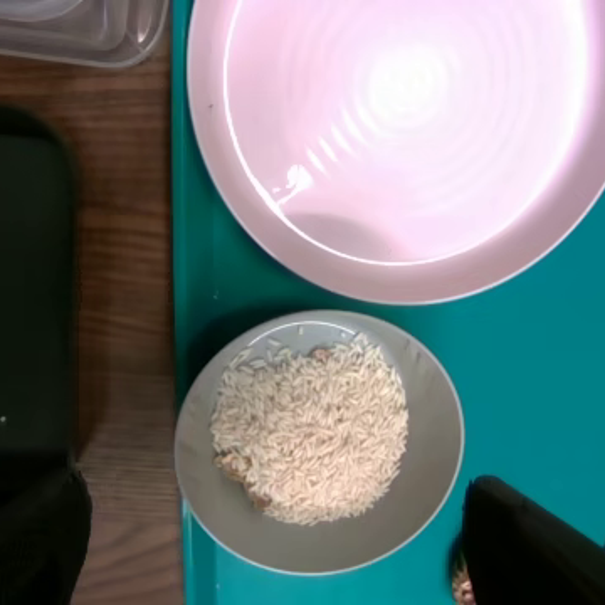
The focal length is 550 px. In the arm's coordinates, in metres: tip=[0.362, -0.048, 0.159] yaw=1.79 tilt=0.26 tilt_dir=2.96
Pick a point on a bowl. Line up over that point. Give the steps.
Bowl: pixel (414, 125)
Where the gripper would land: (241, 300)
Error right in the image ≈ 0.076 m
Error up in the image ≈ 0.078 m
Image right, in the arm's axes = (cos(yaw), sin(yaw)) = (cos(1.79), sin(1.79)) = (-0.217, 0.976)
Image up, in the arm's axes = (-sin(yaw), cos(yaw)) = (-0.976, -0.217)
Move = error right × image right + error up × image up = 0.076 × (-0.217, 0.976) + 0.078 × (-0.976, -0.217) = (-0.093, 0.057) m
Goal = tip + move = (0.362, -0.048) + (-0.093, 0.057) = (0.269, 0.009) m
Length of the move = √((-0.093)² + 0.057²) = 0.109 m
Lined up before moving (within 0.02 m)? 0.109 ≥ 0.02, so no
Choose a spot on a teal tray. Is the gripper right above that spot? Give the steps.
Teal tray: pixel (555, 347)
Where the gripper would land: (241, 300)
Error right in the image ≈ 0.157 m
Error up in the image ≈ -0.026 m
Image right, in the arm's axes = (cos(yaw), sin(yaw)) = (cos(1.79), sin(1.79)) = (-0.217, 0.976)
Image up, in the arm's axes = (-sin(yaw), cos(yaw)) = (-0.976, -0.217)
Move = error right × image right + error up × image up = 0.157 × (-0.217, 0.976) + (-0.026) × (-0.976, -0.217) = (-0.009, 0.159) m
Goal = tip + move = (0.362, -0.048) + (-0.009, 0.159) = (0.353, 0.111) m
Length of the move = √((-0.009)² + 0.159²) = 0.159 m
Lined up (within 0.02 m)? 0.159 ≥ 0.02, so no
